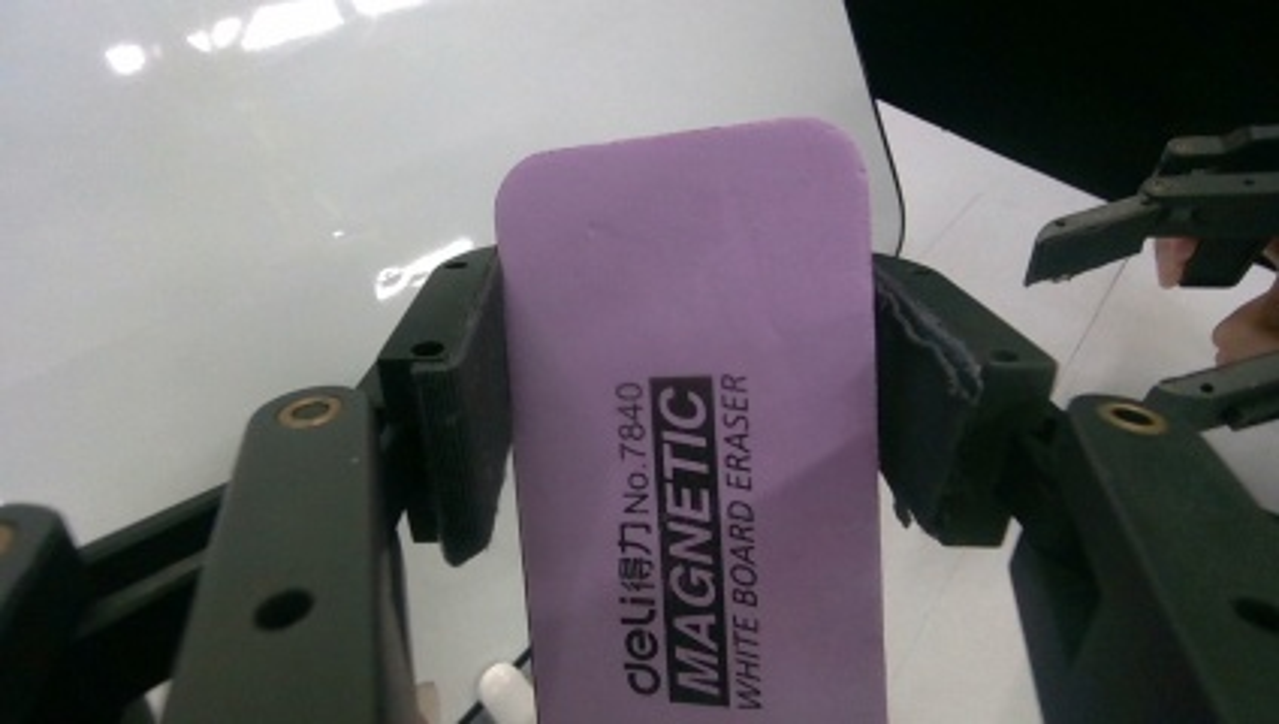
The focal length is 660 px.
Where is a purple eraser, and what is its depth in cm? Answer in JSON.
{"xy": [686, 239], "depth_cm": 9.1}
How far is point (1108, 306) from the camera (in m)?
0.367
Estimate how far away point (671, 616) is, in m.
0.096
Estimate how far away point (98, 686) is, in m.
0.062
